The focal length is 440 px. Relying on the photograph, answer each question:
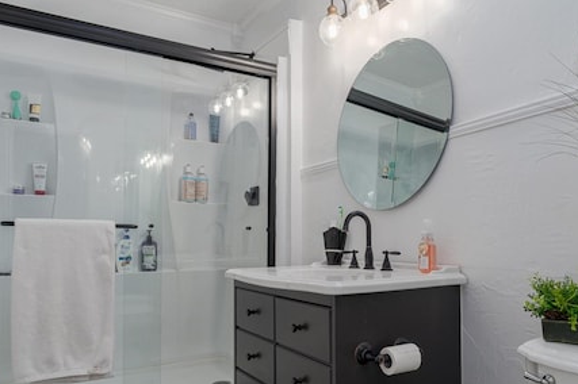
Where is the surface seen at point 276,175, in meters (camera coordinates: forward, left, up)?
(2.55, 0.07, 0.09)

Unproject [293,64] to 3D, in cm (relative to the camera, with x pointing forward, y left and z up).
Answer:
(251, -3, 71)

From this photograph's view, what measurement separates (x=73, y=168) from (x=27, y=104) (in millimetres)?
384

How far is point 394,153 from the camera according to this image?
1818 mm

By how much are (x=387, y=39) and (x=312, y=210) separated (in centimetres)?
95

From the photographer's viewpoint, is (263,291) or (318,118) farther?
(318,118)

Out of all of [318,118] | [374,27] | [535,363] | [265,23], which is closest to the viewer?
[535,363]

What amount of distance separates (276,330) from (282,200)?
112 centimetres

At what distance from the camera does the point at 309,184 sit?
2.43 meters

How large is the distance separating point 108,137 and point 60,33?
529mm

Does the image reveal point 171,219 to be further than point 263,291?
Yes

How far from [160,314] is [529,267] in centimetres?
188

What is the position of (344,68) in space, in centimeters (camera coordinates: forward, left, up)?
(217, -27, 60)

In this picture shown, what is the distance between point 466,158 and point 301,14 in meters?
1.46

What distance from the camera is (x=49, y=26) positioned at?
6.66 ft

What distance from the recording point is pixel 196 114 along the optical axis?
253 centimetres

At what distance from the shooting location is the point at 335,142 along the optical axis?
2228 mm

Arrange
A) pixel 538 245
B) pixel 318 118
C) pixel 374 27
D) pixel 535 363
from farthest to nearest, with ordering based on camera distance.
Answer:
pixel 318 118 → pixel 374 27 → pixel 538 245 → pixel 535 363

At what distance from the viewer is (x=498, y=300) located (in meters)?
1.35

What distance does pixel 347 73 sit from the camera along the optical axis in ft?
7.06

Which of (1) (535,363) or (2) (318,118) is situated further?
(2) (318,118)

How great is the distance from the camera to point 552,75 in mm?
1259

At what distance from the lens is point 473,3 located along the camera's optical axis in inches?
60.3
